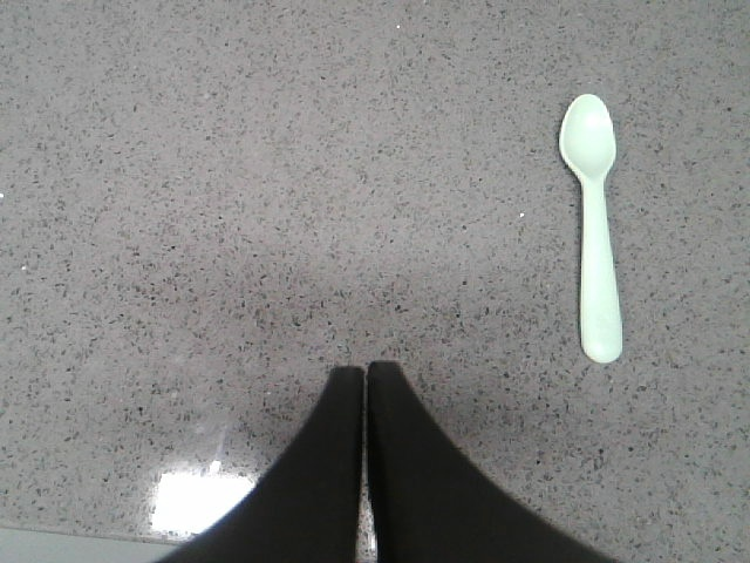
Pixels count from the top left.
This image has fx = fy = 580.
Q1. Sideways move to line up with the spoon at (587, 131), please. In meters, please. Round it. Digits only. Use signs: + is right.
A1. 0.14

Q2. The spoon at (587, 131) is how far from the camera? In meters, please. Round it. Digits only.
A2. 0.35

